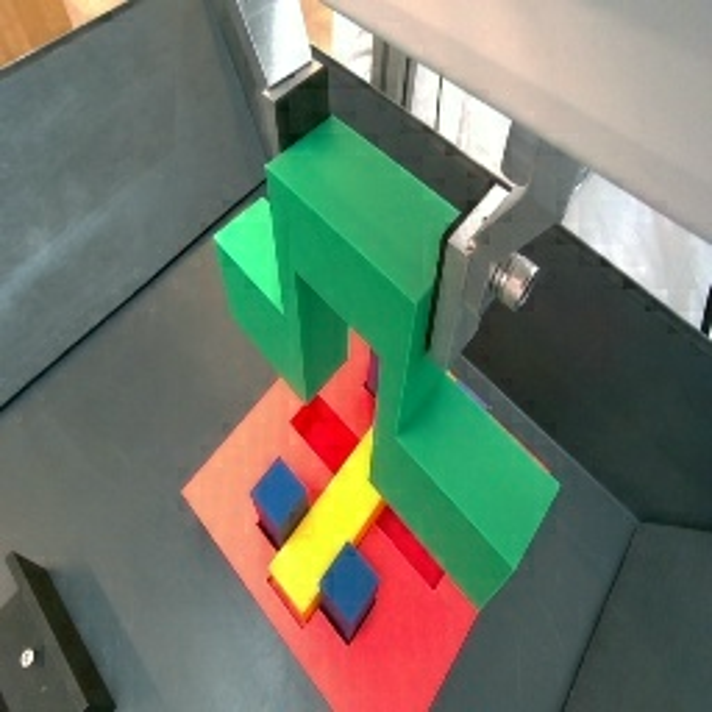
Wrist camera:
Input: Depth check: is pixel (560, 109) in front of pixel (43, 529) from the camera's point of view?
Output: Yes.
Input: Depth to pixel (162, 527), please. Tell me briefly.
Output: The depth of pixel (162, 527) is 411 millimetres.
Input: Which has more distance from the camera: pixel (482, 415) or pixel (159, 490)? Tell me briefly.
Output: Out of pixel (159, 490) and pixel (482, 415), the one further from the camera is pixel (159, 490).
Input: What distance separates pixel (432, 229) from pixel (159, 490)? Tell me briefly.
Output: As the crow flies, pixel (432, 229) to pixel (159, 490) is 385 millimetres.
